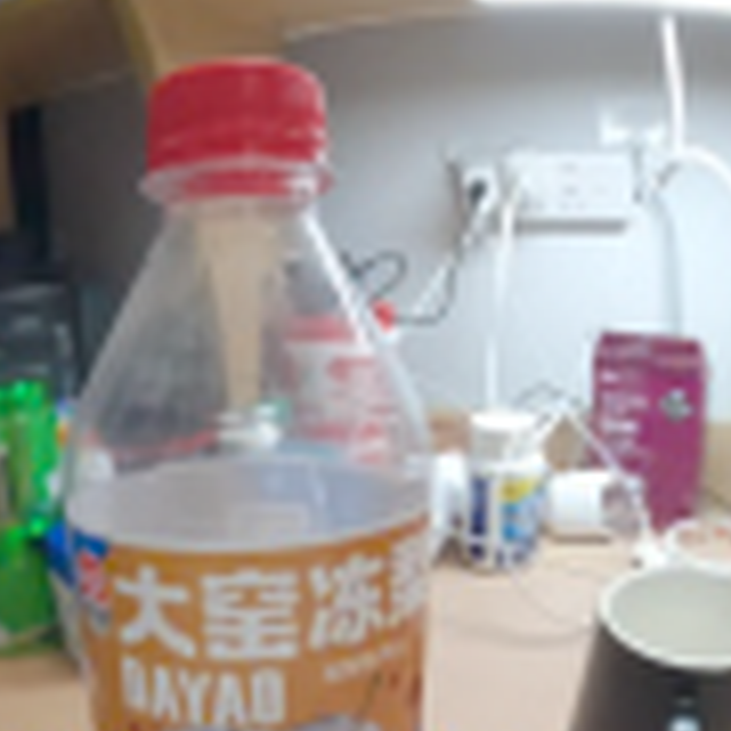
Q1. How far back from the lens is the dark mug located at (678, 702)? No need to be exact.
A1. About 23 centimetres.

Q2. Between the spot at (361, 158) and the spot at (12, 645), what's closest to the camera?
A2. The spot at (12, 645) is in front.

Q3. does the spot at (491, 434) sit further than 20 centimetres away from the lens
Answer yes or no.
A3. Yes.

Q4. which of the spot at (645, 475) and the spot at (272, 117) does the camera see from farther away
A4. The spot at (645, 475) is further away.

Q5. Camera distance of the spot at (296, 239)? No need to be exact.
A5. Around 9 centimetres.

